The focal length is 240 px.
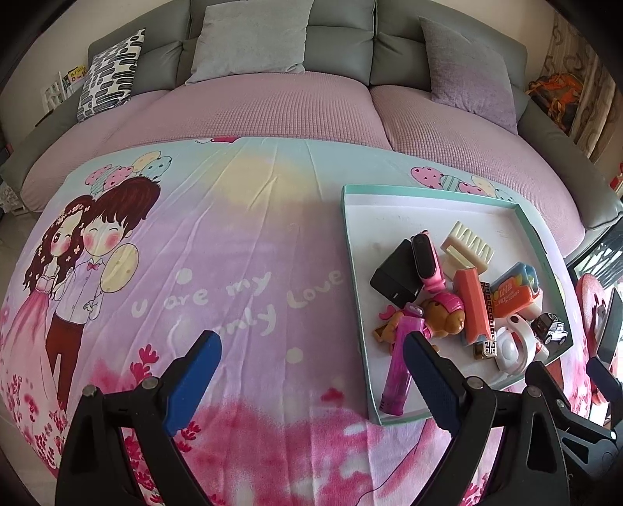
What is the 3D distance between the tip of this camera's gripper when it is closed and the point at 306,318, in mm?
74

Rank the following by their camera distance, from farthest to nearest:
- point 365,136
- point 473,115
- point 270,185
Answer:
point 473,115
point 365,136
point 270,185

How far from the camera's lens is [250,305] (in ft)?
0.683

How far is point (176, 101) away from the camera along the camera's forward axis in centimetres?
46.5

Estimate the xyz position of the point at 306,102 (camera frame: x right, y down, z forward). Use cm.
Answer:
(-0.9, -36.1, 43.3)

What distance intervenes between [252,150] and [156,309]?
257 millimetres

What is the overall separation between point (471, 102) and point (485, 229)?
63.0cm

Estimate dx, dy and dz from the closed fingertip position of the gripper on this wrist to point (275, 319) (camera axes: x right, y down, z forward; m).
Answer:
(-0.030, 0.010, 0.072)

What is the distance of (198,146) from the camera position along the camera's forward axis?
1.077 feet

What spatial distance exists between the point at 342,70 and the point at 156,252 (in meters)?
0.850

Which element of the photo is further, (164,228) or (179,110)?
(179,110)

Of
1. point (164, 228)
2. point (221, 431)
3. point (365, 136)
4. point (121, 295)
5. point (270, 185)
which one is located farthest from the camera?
point (365, 136)

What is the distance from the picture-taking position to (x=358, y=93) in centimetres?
53.5

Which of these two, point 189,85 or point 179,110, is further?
point 189,85

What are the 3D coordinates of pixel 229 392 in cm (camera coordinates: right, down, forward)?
(-6.6, 10.1, 16.8)

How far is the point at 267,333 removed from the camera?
196 mm

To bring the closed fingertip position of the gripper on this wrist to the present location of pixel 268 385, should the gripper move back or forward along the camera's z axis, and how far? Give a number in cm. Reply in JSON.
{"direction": "forward", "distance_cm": 4.2}

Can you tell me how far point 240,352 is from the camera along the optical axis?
7.34 inches

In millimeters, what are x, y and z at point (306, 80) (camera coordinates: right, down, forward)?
(-12, -533, 528)

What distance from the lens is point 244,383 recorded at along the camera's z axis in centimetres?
17.3

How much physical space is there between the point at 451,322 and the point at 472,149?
1.489 feet

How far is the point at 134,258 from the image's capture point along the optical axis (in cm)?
22.3

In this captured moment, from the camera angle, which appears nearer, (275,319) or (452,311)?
(452,311)

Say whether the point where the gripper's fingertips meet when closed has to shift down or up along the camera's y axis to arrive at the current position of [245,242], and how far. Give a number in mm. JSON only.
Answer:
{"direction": "up", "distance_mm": 61}

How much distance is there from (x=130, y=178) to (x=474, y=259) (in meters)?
0.476

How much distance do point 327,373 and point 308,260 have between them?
107 mm

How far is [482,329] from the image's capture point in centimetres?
15.6
